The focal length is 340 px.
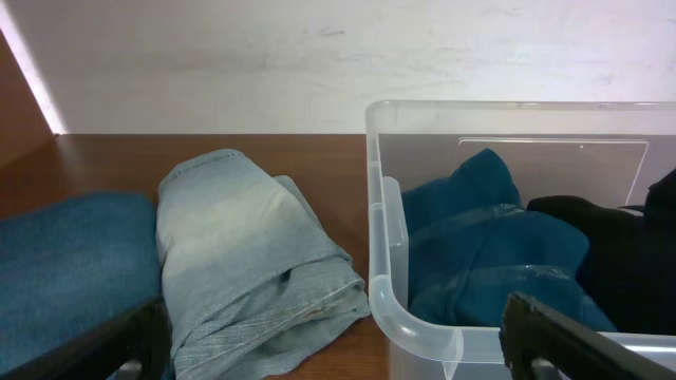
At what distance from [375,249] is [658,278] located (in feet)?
0.683

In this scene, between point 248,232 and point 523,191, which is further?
point 523,191

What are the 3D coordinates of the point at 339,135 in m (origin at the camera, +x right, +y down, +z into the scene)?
(0.000, -0.100, 0.622)

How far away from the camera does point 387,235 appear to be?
182 millimetres

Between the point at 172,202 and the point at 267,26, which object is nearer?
the point at 172,202

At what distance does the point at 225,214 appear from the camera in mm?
334

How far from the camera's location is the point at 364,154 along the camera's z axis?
0.555 m

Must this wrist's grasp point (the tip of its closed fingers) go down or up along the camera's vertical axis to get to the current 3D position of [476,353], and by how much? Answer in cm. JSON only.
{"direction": "down", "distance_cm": 3.2}

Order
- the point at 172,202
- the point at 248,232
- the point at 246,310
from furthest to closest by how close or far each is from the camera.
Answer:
the point at 172,202 > the point at 248,232 > the point at 246,310

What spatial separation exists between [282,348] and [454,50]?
50.2cm

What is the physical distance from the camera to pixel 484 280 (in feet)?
0.790

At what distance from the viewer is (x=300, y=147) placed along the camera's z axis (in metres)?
0.581

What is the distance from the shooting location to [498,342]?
0.141m

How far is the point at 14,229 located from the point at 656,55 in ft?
2.822

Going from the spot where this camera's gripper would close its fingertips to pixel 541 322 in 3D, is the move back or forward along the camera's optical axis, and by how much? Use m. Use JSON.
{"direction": "back", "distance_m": 0.018}

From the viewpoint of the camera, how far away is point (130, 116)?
2.037 ft

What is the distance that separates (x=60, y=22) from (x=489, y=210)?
27.17 inches

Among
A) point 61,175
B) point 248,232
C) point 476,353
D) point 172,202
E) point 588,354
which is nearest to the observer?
point 588,354

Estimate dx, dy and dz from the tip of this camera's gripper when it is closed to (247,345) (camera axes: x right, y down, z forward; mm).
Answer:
(-63, 74, 143)

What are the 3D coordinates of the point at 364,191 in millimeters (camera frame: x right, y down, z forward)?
(34, 1, 462)

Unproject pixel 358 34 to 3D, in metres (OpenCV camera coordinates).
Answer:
(0.030, -0.246, 0.537)

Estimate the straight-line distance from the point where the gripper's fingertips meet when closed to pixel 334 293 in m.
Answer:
0.171

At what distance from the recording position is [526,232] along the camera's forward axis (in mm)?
260

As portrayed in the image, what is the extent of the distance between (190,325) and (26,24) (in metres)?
0.624

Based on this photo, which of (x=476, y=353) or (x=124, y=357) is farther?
(x=476, y=353)

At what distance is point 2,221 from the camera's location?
0.311 meters

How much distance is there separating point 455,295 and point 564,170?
22.7cm
